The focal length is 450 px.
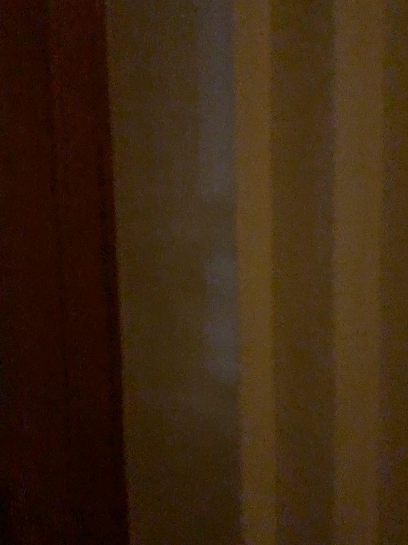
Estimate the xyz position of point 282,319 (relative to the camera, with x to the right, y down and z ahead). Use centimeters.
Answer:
(18, 12, 102)

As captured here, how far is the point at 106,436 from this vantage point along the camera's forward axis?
44.3 inches

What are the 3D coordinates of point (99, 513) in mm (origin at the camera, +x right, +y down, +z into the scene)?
(-257, 613, 1125)

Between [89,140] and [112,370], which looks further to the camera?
[112,370]

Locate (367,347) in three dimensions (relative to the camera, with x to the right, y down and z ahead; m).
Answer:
(0.43, 0.21, 1.17)

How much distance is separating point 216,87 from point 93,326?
24.0 inches

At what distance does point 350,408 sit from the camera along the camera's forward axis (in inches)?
45.6

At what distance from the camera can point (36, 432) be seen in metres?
0.99

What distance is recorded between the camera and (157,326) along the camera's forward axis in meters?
1.06

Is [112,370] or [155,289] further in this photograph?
[112,370]

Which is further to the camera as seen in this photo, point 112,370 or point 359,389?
point 359,389

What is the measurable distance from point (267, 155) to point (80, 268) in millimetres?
501

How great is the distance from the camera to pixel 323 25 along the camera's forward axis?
0.94 meters

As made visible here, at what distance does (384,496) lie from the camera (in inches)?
51.5

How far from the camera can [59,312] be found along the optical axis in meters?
1.02

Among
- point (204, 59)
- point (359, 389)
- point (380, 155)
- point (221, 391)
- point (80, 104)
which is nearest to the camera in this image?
point (204, 59)

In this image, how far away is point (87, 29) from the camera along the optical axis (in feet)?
3.38

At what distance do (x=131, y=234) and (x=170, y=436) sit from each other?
479 millimetres

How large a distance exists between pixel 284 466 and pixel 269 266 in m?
0.47

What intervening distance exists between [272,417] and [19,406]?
566mm

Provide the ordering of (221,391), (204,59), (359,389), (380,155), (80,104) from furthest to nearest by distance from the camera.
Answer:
(359,389), (380,155), (80,104), (221,391), (204,59)

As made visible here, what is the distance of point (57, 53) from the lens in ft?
3.22

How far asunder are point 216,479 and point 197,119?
77 cm
